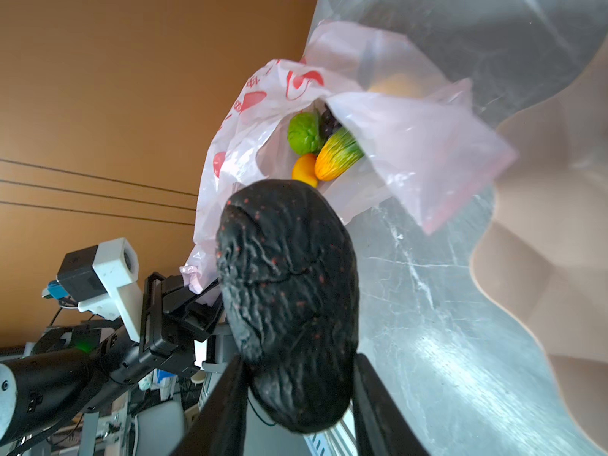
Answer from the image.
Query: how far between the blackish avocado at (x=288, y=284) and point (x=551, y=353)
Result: Roughly 19.3 cm.
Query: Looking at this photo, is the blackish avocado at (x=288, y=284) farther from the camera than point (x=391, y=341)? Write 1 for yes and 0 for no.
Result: 0
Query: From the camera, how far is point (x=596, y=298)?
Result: Looks like 17.8 cm.
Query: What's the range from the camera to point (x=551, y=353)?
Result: Looks like 16.6 cm.
